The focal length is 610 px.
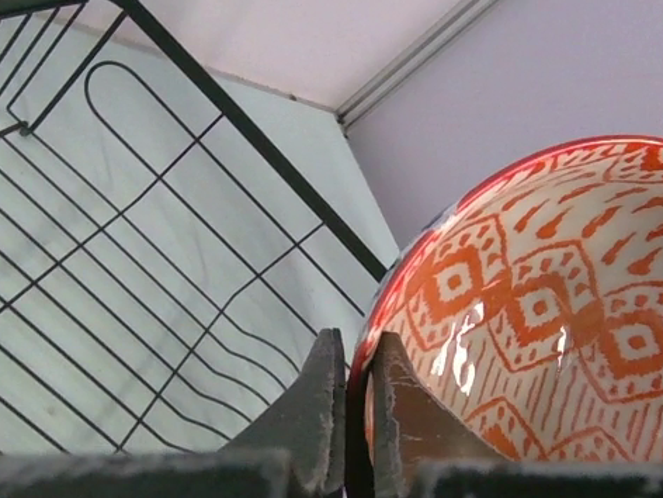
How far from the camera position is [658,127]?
2.454ft

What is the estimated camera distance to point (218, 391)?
0.50 m

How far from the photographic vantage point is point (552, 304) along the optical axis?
0.16 m

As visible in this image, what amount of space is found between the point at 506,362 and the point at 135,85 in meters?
0.59

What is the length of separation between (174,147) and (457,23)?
489mm

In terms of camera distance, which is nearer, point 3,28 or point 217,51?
point 3,28

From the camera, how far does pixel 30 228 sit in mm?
455

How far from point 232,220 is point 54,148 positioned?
0.619ft

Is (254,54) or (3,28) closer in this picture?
(3,28)

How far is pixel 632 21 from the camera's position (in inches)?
30.25

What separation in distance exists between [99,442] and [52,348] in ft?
0.23

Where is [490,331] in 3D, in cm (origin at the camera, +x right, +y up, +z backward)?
(4.3, -2.2, -15.9)

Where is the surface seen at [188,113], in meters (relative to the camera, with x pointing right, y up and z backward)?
(-0.160, 0.152, -0.699)

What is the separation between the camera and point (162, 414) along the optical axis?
45.0 cm

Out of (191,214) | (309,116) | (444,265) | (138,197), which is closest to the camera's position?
(444,265)

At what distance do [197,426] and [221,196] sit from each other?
27.0 cm

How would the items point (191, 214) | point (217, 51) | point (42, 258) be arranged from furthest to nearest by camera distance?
point (217, 51) → point (191, 214) → point (42, 258)

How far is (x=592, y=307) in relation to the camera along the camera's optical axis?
0.16 m

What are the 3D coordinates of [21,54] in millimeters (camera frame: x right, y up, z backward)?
(-271, 170, -553)

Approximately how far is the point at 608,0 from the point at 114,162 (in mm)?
657

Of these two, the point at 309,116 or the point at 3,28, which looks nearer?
the point at 3,28

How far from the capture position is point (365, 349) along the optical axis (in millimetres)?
121

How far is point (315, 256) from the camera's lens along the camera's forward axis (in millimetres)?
724
